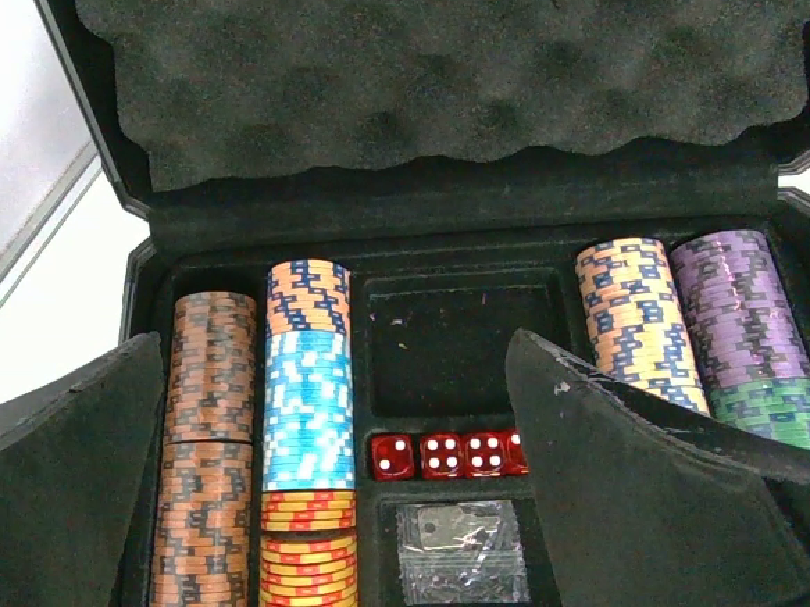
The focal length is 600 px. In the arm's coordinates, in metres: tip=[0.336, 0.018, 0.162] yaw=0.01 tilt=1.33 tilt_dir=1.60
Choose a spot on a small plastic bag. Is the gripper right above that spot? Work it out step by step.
Small plastic bag: at (460, 552)
Where the gripper would land: (364, 445)
Offset right in the image ≈ 0.040 m
Offset up in the image ≈ -0.043 m
Image right, in the arm's axes = (cos(yaw), sin(yaw)) = (cos(0.01), sin(0.01)) = (1.000, 0.010)
Image up, in the arm's axes = (-sin(yaw), cos(yaw)) = (-0.010, 1.000)
Move = offset right × image right + offset up × image up = 0.040 × (1.000, 0.010) + (-0.043) × (-0.010, 1.000) = (0.040, -0.043) m
Target = tip + move = (0.336, 0.018) + (0.040, -0.043) = (0.376, -0.025) m
Length of the move = √(0.040² + (-0.043)²) = 0.059 m
Lined up (within 0.02 m)? 0.059 ≥ 0.02, so no
